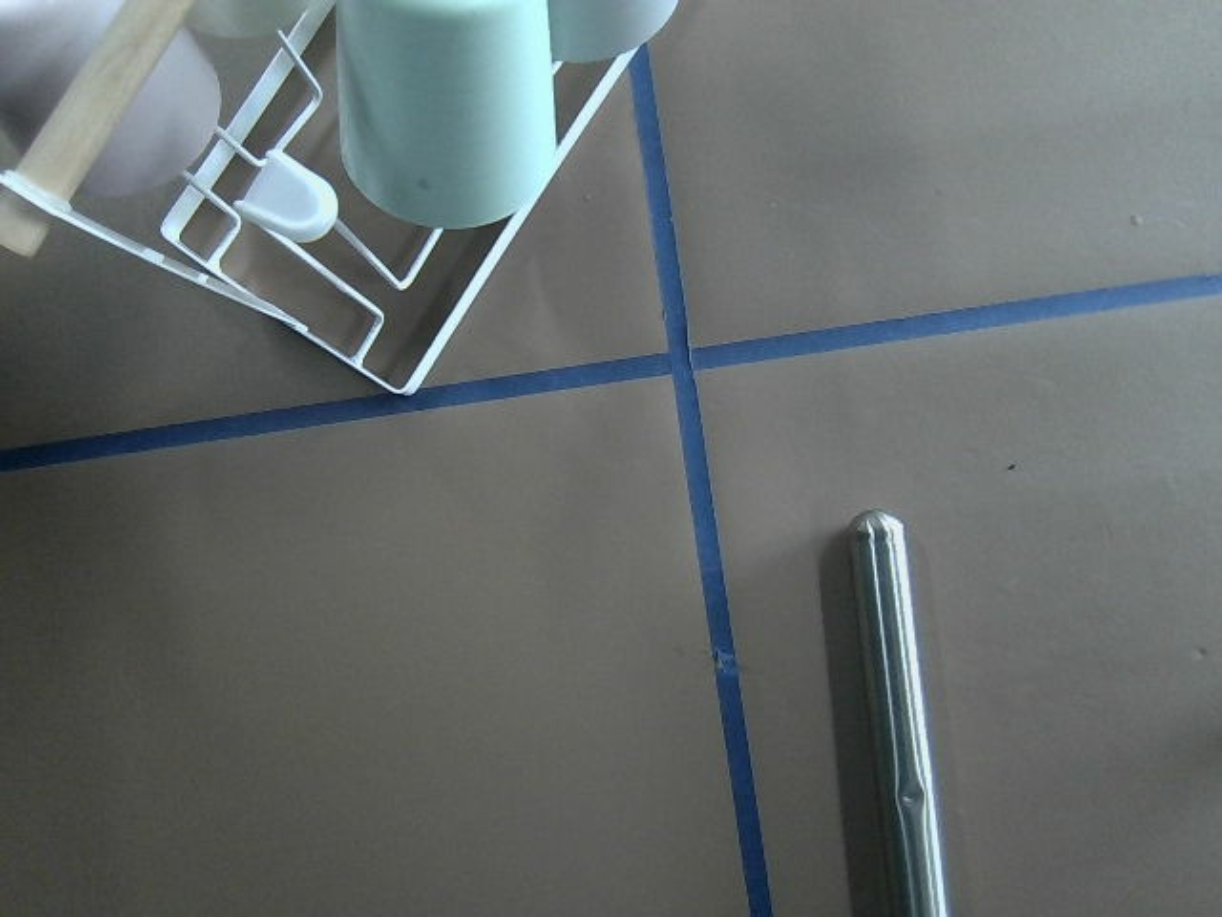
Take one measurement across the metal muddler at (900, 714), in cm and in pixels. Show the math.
Actual span: about 2.2 cm
Edges: (873, 718), (926, 711)
Span in the image = sqrt((926 - 873)^2 + (718 - 711)^2) = 53 px
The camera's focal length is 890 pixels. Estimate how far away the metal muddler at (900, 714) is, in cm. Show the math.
Distance from the camera = focal length * actual span / span in the image = 890 * 2.2 / 53 = 36.9 cm
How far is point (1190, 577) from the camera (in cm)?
38.5
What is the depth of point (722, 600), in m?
0.391
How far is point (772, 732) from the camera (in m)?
0.390
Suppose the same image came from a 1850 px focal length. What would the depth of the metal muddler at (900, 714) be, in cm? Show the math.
Distance from the camera = focal length * actual span / span in the image = 1850 * 2.2 / 53 = 76.8 cm
